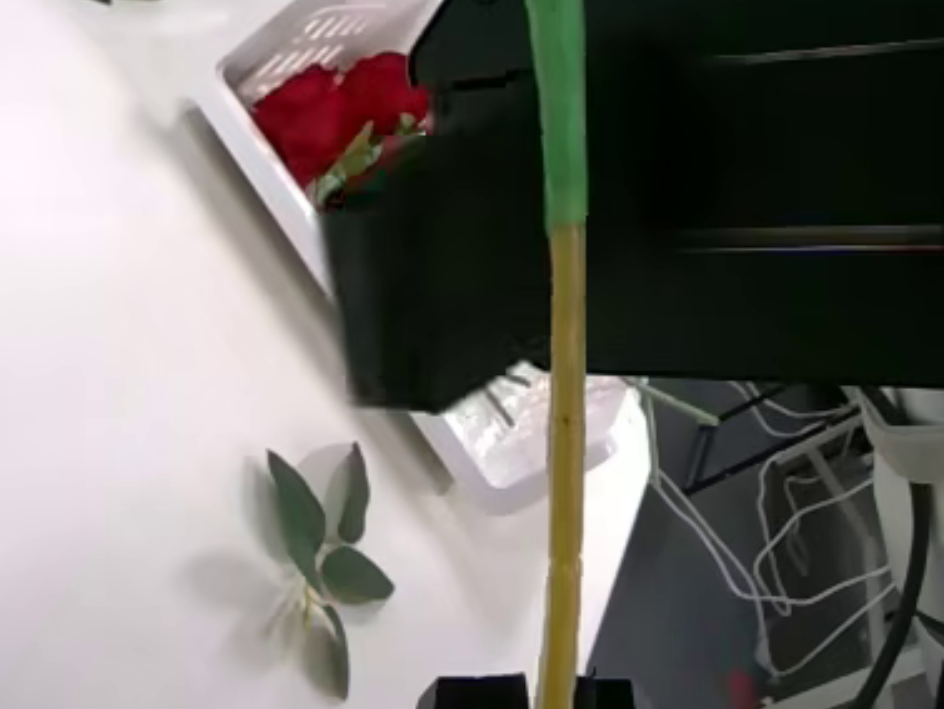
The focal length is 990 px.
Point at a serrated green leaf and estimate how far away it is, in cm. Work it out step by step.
Location: (301, 524)
Endpoints: (291, 468), (315, 588)
Span in pixels = sqrt((315 - 291)^2 + (588 - 468)^2) = 122 px
Real span ≈ 6.3 cm
Depth = focal length * real span / span in pixels = 990 * 6.3 / 122 = 51.1 cm
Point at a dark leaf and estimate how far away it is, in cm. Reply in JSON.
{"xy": [346, 574], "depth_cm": 53.2}
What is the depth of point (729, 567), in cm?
306.0
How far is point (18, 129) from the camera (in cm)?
50.7
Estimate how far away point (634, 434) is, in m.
0.98
